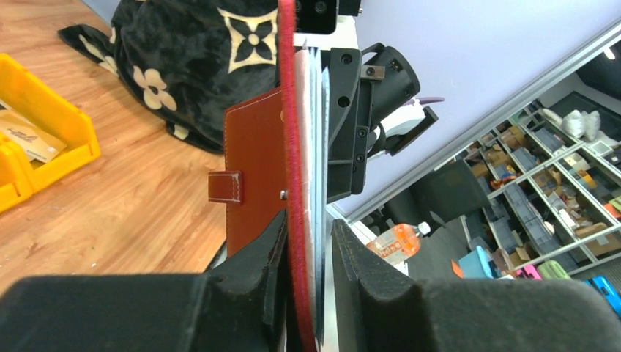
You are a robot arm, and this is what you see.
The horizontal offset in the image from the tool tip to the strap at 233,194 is 4 cm to the left.
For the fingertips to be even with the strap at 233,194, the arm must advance 2 cm.
